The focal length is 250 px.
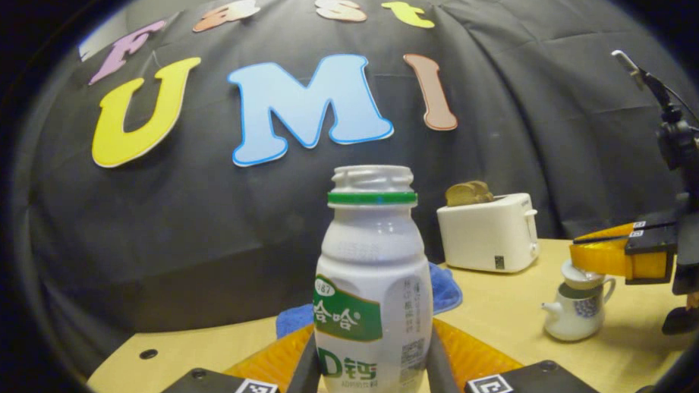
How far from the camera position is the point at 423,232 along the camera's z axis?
24.29 inches

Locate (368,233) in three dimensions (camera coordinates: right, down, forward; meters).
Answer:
(0.007, 0.015, 0.089)

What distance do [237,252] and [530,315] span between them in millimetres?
559

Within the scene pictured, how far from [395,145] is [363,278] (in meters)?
0.567

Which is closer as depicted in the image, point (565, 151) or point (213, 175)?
point (213, 175)

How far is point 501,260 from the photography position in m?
0.419

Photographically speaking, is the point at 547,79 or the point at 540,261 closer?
the point at 540,261

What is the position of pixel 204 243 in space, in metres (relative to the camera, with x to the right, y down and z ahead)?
(-0.317, 0.107, 0.456)

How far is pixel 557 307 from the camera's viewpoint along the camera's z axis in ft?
0.538

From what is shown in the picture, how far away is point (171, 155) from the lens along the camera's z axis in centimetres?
44.3

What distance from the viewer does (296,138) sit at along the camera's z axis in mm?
523

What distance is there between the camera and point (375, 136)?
57.7cm

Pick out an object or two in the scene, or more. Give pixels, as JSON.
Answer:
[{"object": "water bottle", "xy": [371, 295]}, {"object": "teapot", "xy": [574, 310]}]

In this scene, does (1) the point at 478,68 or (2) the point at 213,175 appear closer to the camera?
(2) the point at 213,175

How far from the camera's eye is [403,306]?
0.272ft

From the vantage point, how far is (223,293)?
462 mm

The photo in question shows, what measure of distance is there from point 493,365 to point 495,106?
3.032 ft

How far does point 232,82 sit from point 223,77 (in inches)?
1.57
